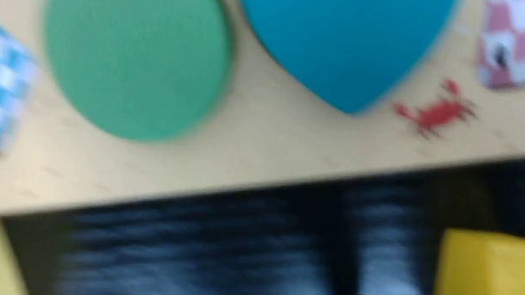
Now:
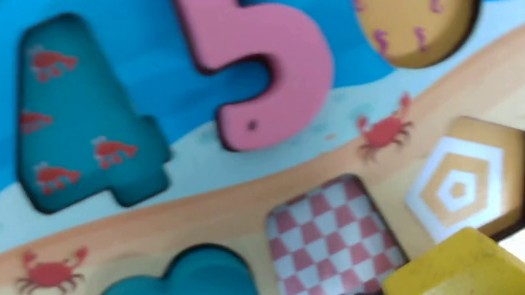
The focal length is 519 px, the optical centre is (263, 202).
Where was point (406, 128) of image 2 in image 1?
out of view
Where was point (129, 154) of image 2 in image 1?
out of view
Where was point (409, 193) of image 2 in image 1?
out of view
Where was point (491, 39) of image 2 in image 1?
out of view
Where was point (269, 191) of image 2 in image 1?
out of view
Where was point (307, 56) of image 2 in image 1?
out of view
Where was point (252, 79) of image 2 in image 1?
out of view
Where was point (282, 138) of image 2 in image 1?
out of view
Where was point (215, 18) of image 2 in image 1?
out of view
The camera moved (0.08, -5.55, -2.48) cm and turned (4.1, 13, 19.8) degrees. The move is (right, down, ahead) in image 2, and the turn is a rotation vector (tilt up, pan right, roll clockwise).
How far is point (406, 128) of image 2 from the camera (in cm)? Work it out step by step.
Same point in image 1: out of view, so can't triangulate
Depth ≈ 11.9 cm
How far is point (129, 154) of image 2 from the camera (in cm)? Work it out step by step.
Same point in image 1: out of view, so can't triangulate
Depth ≈ 11.0 cm
